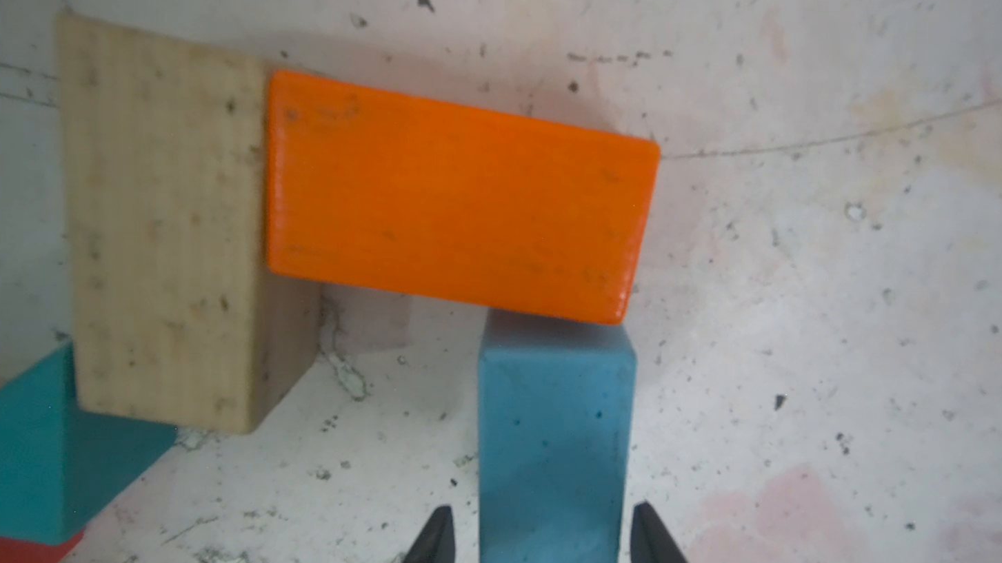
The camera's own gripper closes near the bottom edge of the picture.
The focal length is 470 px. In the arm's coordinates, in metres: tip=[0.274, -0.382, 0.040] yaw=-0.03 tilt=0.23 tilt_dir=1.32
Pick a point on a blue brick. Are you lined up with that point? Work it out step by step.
Blue brick: pixel (551, 441)
Spot straight below the gripper: (545, 535)
Offset right in the picture ≈ 0.000 m
Offset up in the picture ≈ 0.023 m
Picture right, in the arm's axes = (cos(yaw), sin(yaw)) = (cos(-0.03), sin(-0.03)) = (1.000, -0.030)
Picture up, in the arm's axes = (-sin(yaw), cos(yaw)) = (0.030, 1.000)
Move = offset right * picture right + offset up * picture up = 0.000 * (1.000, -0.030) + 0.023 * (0.030, 1.000) = (0.001, 0.023) m
Target = tip + move = (0.274, -0.382) + (0.001, 0.023) = (0.275, -0.359) m
Distance to move = sqrt(0.001^2 + 0.023^2) = 0.023 m
Lined up (within 0.02 m)? 0.023 >= 0.02, so no
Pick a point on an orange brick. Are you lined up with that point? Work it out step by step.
Orange brick: pixel (458, 196)
Spot straight below the gripper: (545, 535)
Offset right in the picture ≈ -0.014 m
Offset up in the picture ≈ 0.066 m
Picture right, in the arm's axes = (cos(yaw), sin(yaw)) = (cos(-0.03), sin(-0.03)) = (1.000, -0.030)
Picture up, in the arm's axes = (-sin(yaw), cos(yaw)) = (0.030, 1.000)
Move = offset right * picture right + offset up * picture up = -0.014 * (1.000, -0.030) + 0.066 * (0.030, 1.000) = (-0.012, 0.066) m
Target = tip + move = (0.274, -0.382) + (-0.012, 0.066) = (0.262, -0.316) m
Distance to move = sqrt((-0.012)^2 + 0.066^2) = 0.067 m
Lined up (within 0.02 m)? 0.067 >= 0.02, so no
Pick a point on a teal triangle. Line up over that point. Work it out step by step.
Teal triangle: pixel (13, 462)
Spot straight below the gripper: (545, 535)
Offset right in the picture ≈ -0.093 m
Offset up in the picture ≈ 0.022 m
Picture right, in the arm's axes = (cos(yaw), sin(yaw)) = (cos(-0.03), sin(-0.03)) = (1.000, -0.030)
Picture up, in the arm's axes = (-sin(yaw), cos(yaw)) = (0.030, 1.000)
Move = offset right * picture right + offset up * picture up = -0.093 * (1.000, -0.030) + 0.022 * (0.030, 1.000) = (-0.092, 0.025) m
Target = tip + move = (0.274, -0.382) + (-0.092, 0.025) = (0.182, -0.357) m
Distance to move = sqrt((-0.092)^2 + 0.025^2) = 0.095 m
Lined up before moving (within 0.02 m)? 0.095 >= 0.02, so no
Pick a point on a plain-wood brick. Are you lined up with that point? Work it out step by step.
Plain-wood brick: pixel (165, 227)
Spot straight below the gripper: (545, 535)
Offset right in the picture ≈ -0.060 m
Offset up in the picture ≈ 0.061 m
Picture right, in the arm's axes = (cos(yaw), sin(yaw)) = (cos(-0.03), sin(-0.03)) = (1.000, -0.030)
Picture up, in the arm's axes = (-sin(yaw), cos(yaw)) = (0.030, 1.000)
Move = offset right * picture right + offset up * picture up = -0.060 * (1.000, -0.030) + 0.061 * (0.030, 1.000) = (-0.058, 0.063) m
Target = tip + move = (0.274, -0.382) + (-0.058, 0.063) = (0.216, -0.319) m
Distance to move = sqrt((-0.058)^2 + 0.063^2) = 0.086 m
Lined up (within 0.02 m)? 0.086 >= 0.02, so no
